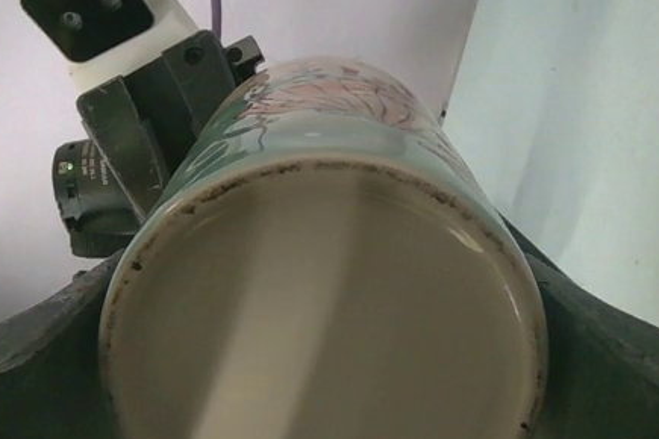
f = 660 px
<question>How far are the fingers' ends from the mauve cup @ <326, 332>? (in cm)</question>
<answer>around 5.0cm</answer>
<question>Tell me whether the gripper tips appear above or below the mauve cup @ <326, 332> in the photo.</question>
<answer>above</answer>
